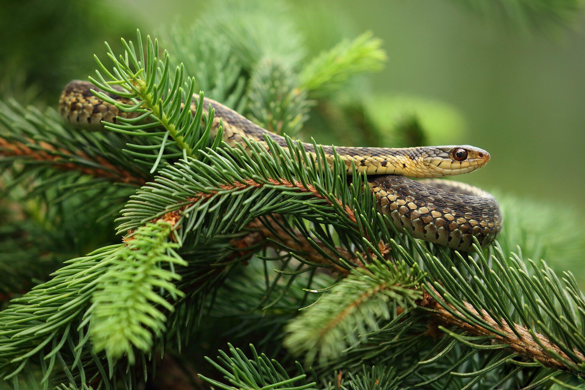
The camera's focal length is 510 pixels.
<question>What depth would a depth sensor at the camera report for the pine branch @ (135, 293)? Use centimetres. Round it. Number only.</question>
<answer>16</answer>
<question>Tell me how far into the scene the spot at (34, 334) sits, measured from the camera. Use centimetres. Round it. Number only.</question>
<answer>19</answer>
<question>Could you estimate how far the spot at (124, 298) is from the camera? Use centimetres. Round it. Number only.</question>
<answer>16</answer>
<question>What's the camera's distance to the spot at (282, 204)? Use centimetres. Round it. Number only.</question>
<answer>21</answer>
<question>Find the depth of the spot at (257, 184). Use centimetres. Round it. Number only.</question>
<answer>21</answer>
